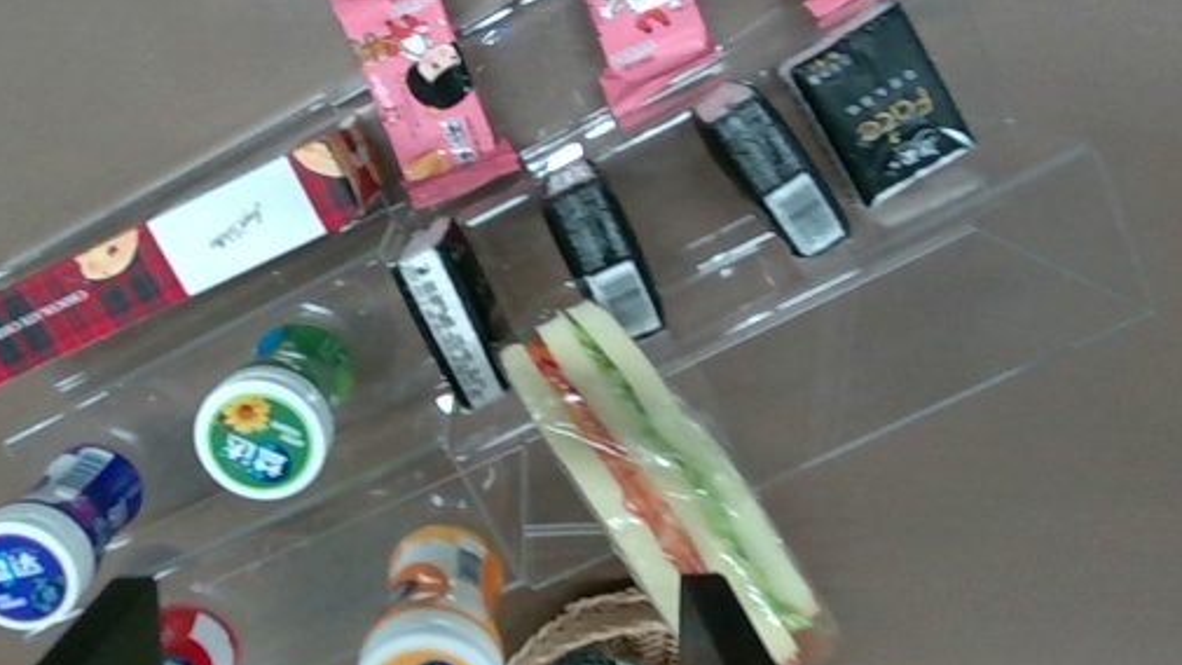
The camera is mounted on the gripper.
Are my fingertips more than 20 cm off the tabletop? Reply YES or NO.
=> YES
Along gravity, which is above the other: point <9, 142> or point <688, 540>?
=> Point <688, 540>
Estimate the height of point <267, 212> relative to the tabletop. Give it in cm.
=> 11.2 cm
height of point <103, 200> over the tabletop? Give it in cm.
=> 0.0 cm
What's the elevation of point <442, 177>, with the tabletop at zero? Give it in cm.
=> 5.2 cm
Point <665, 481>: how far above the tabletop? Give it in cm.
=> 20.8 cm
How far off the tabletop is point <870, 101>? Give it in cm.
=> 11.8 cm
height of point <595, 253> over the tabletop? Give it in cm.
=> 14.2 cm
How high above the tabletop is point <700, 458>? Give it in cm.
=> 20.3 cm
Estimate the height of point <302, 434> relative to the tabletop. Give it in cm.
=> 16.7 cm
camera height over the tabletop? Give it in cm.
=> 50.9 cm
